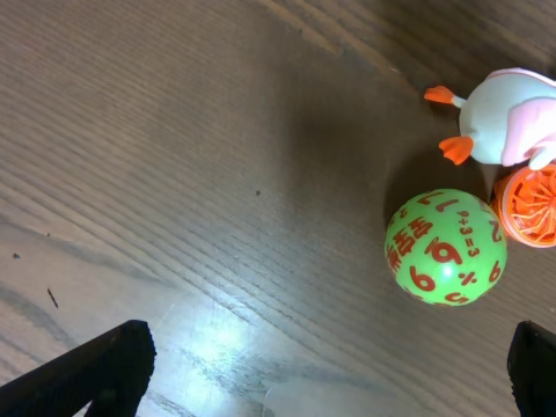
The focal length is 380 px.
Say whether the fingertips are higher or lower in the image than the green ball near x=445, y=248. Lower.
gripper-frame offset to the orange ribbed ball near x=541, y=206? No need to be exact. Right: 13 cm, then down: 3 cm, then forward: 13 cm.
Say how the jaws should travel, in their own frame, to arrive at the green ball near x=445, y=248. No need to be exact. Right: 6 cm, then down: 3 cm, then forward: 9 cm.
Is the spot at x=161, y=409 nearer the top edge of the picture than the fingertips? No.
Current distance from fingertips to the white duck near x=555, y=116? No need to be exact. 18 cm.
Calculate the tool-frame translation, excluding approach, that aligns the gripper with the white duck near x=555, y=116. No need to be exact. Right: 13 cm, then up: 3 cm.
